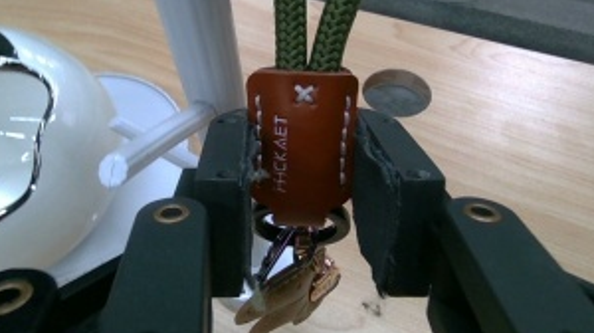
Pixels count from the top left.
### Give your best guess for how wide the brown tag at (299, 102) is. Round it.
0.02 m

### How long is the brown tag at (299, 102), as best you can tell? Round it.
0.03 m

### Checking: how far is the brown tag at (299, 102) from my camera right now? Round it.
0.09 m

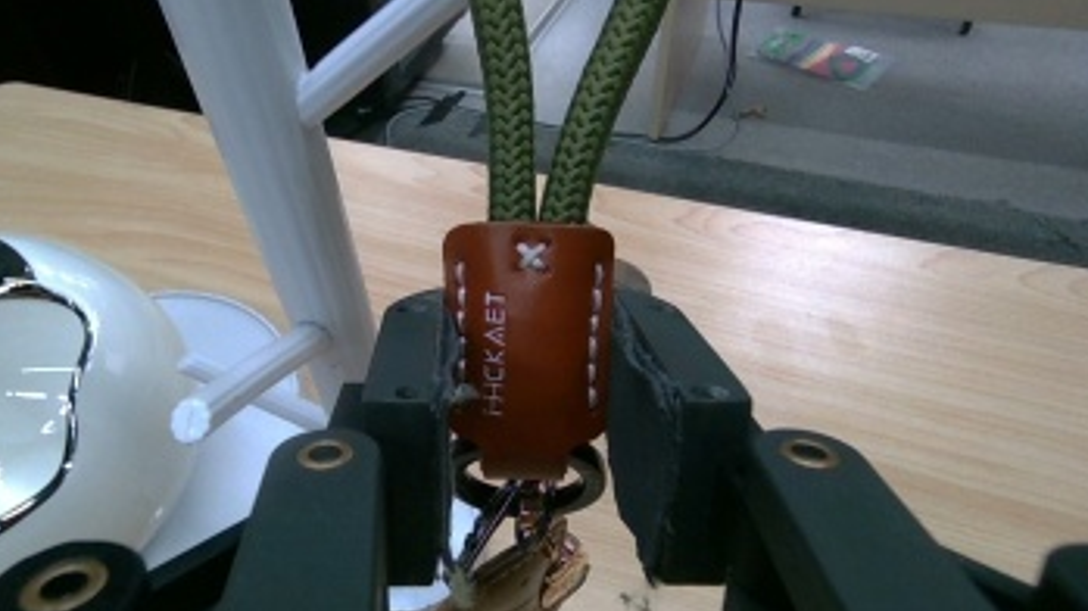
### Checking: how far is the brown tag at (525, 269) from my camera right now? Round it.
0.09 m

